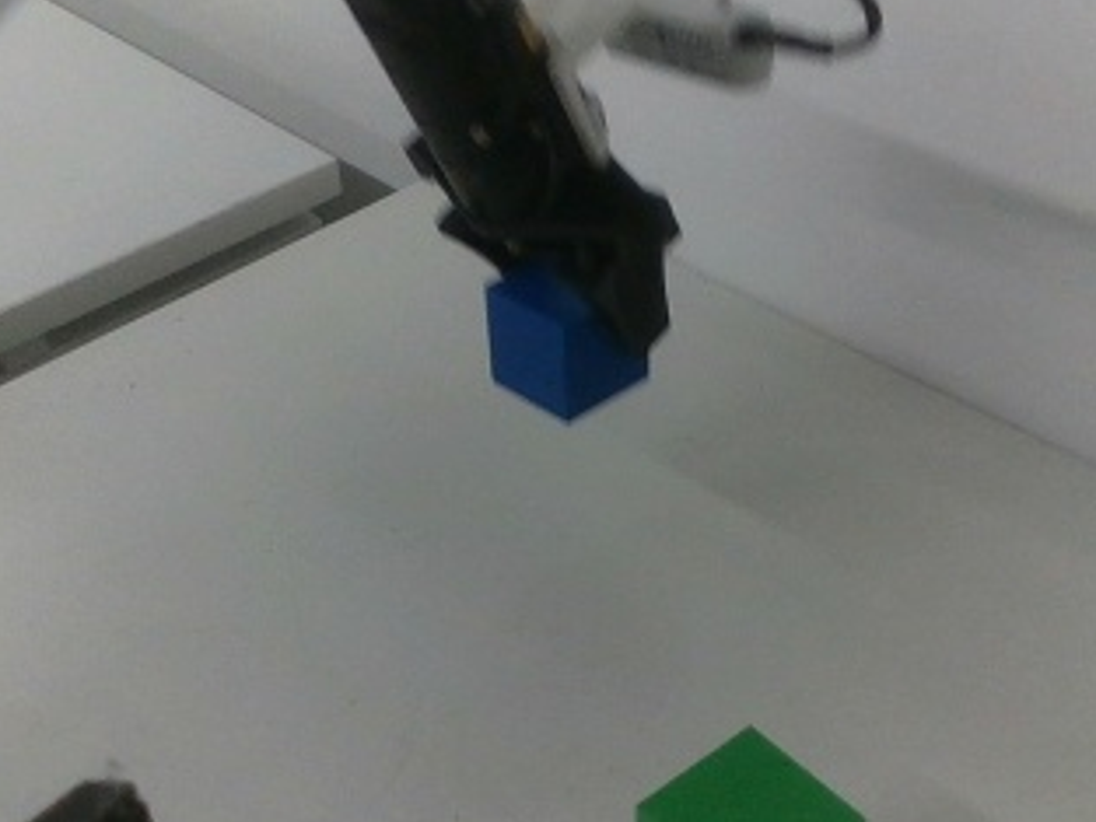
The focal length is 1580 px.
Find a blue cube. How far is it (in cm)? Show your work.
Position in the image: (562, 358)
Edge pixels: (487, 289), (603, 400)
Size in pixels = √((603 - 487)² + (400 - 289)²) = 161 px
Real size ≈ 6.6 cm
Depth = focal length × real size / size in pixels = 1580 × 6.6 / 161 = 64.8 cm
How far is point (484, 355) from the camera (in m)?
0.851
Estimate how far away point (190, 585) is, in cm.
71.8
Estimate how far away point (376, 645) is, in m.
0.687
